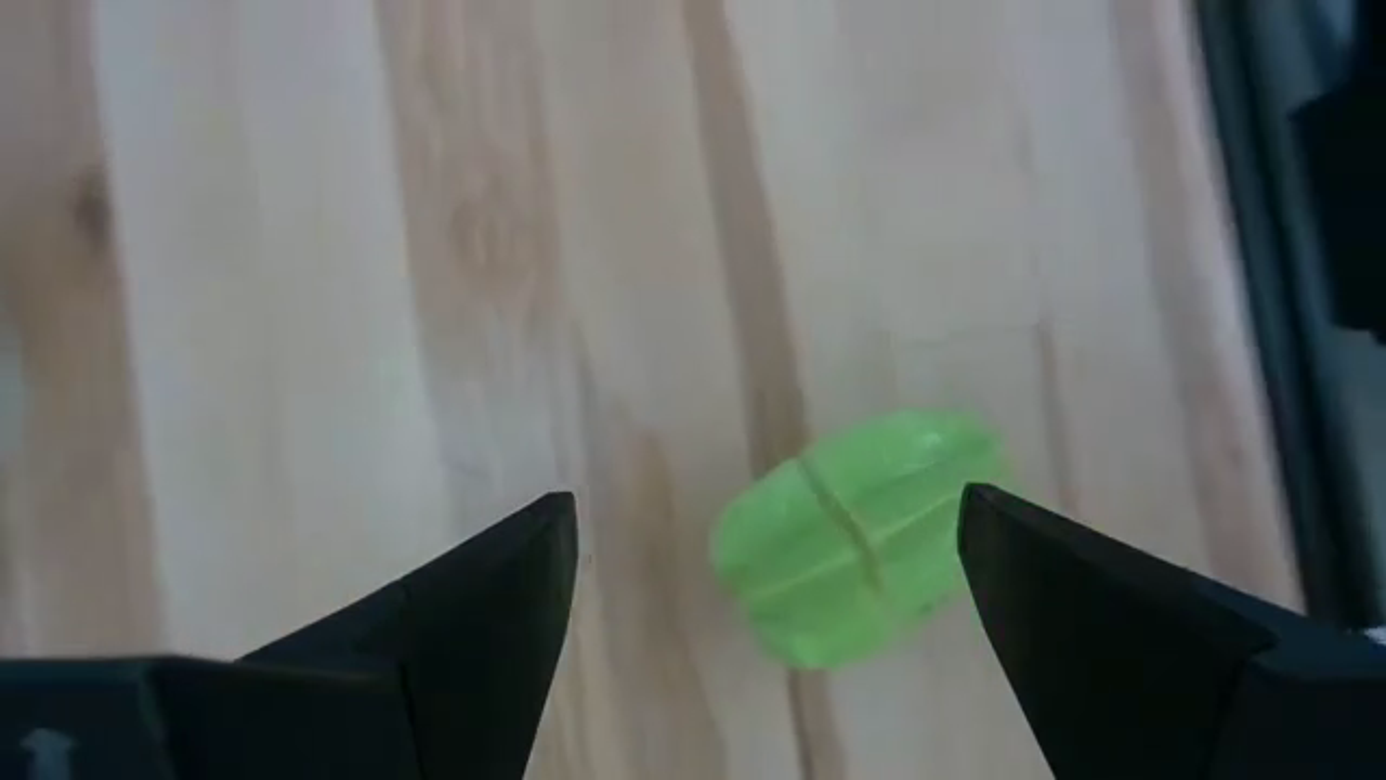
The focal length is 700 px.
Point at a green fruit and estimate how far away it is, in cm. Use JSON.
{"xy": [834, 540], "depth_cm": 16.3}
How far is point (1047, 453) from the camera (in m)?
0.20
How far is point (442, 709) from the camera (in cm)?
6.4
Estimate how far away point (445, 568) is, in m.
0.08
